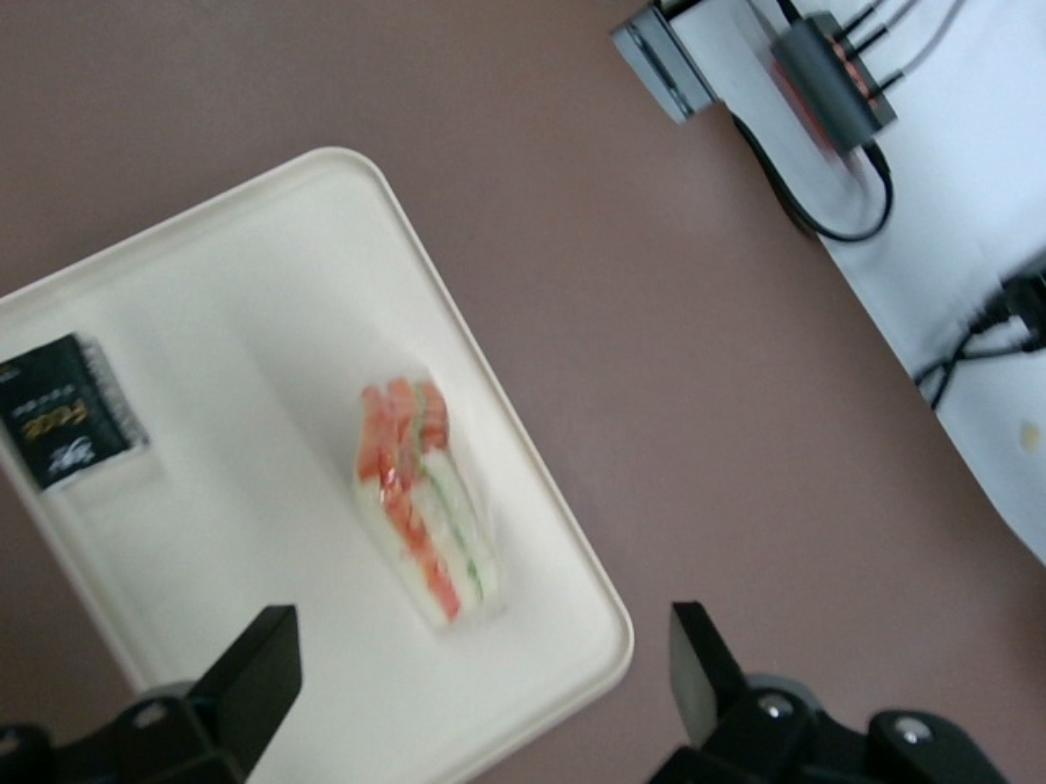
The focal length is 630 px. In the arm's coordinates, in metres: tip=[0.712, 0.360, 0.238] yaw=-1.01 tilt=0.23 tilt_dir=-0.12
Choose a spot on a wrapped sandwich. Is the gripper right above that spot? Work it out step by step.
Wrapped sandwich: at (424, 497)
Where the gripper would land: (462, 500)
Gap right in the image ≈ -0.022 m
Gap up in the image ≈ 0.004 m
Image right, in the arm's axes = (cos(yaw), sin(yaw)) = (cos(-1.01), sin(-1.01)) = (0.532, -0.847)
Image up, in the arm's axes = (-sin(yaw), cos(yaw)) = (0.847, 0.532)
Move = gap right × image right + gap up × image up = -0.022 × (0.532, -0.847) + 0.004 × (0.847, 0.532) = (-0.008, 0.021) m
New position = tip + move = (0.712, 0.360) + (-0.008, 0.021) = (0.704, 0.381) m
Distance to move = √((-0.008)² + 0.021²) = 0.022 m
Lined up (within 0.02 m)? 0.022 ≥ 0.02, so no
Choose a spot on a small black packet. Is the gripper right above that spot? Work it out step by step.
Small black packet: at (66, 412)
Where the gripper would land: (462, 500)
Gap right in the image ≈ -0.218 m
Gap up in the image ≈ 0.055 m
Image right, in the arm's axes = (cos(yaw), sin(yaw)) = (cos(-1.01), sin(-1.01)) = (0.532, -0.847)
Image up, in the arm's axes = (-sin(yaw), cos(yaw)) = (0.847, 0.532)
Move = gap right × image right + gap up × image up = -0.218 × (0.532, -0.847) + 0.055 × (0.847, 0.532) = (-0.069, 0.214) m
New position = tip + move = (0.712, 0.360) + (-0.069, 0.214) = (0.643, 0.574) m
Distance to move = √((-0.069)² + 0.214²) = 0.225 m
Lined up (within 0.02 m)? 0.225 ≥ 0.02, so no
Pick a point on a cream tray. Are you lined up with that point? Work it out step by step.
Cream tray: at (245, 374)
Where the gripper would land: (462, 500)
Gap right in the image ≈ -0.129 m
Gap up in the image ≈ 0.078 m
Image right, in the arm's axes = (cos(yaw), sin(yaw)) = (cos(-1.01), sin(-1.01)) = (0.532, -0.847)
Image up, in the arm's axes = (-sin(yaw), cos(yaw)) = (0.847, 0.532)
Move = gap right × image right + gap up × image up = -0.129 × (0.532, -0.847) + 0.078 × (0.847, 0.532) = (-0.003, 0.151) m
New position = tip + move = (0.712, 0.360) + (-0.003, 0.151) = (0.709, 0.511) m
Distance to move = √((-0.003)² + 0.151²) = 0.151 m
Lined up (within 0.02 m)? 0.151 ≥ 0.02, so no
